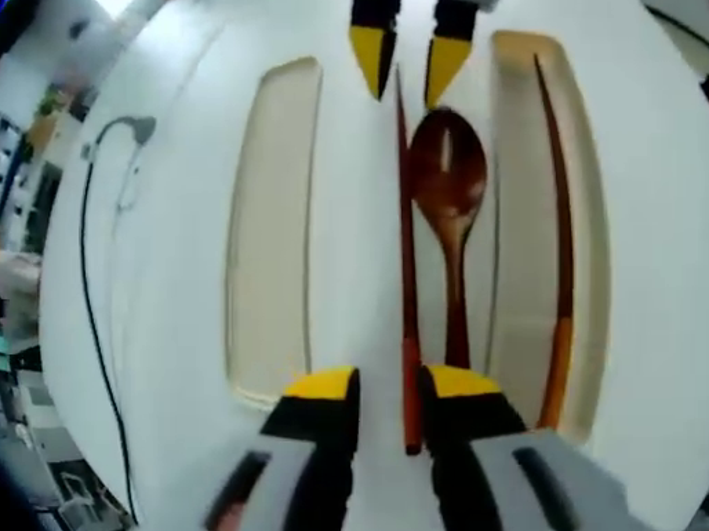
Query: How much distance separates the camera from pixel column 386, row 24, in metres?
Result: 0.109 m
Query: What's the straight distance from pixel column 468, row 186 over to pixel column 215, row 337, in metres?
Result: 0.170 m
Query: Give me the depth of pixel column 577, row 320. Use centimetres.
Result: 10.3 cm
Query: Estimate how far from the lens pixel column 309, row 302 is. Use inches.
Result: 5.9 in
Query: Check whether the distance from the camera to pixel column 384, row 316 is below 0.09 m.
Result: No
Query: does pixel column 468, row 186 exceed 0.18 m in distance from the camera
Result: No
